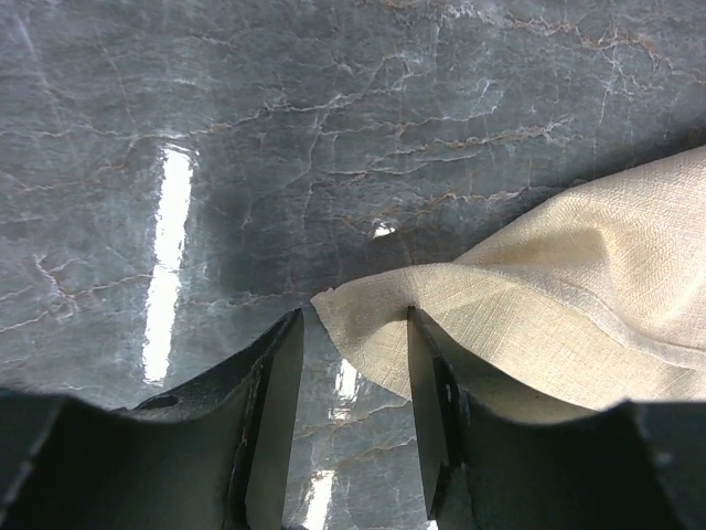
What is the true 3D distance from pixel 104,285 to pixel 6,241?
Approximately 0.029 m
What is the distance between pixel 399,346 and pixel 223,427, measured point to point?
Approximately 0.110 m
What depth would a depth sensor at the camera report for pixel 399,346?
Approximately 0.167 m
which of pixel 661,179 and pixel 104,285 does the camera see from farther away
Pixel 661,179
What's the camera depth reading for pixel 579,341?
Approximately 0.189 m
